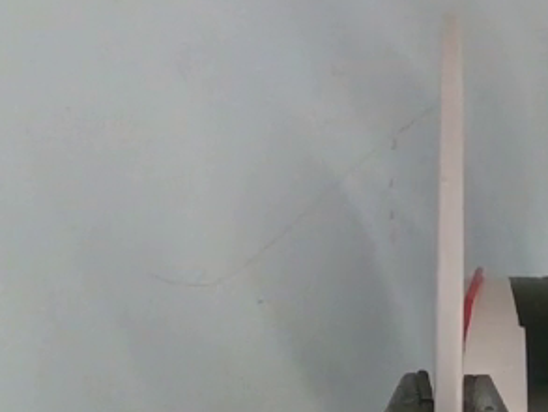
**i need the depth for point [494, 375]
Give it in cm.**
Around 15.1 cm.

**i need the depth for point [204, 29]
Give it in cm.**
It's about 45.2 cm away.

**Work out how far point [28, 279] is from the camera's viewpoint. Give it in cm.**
45.6 cm.

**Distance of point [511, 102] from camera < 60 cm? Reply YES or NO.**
YES

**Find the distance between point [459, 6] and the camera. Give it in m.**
Point [459, 6] sits about 0.393 m away.

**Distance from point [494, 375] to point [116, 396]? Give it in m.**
Looks like 0.296 m.

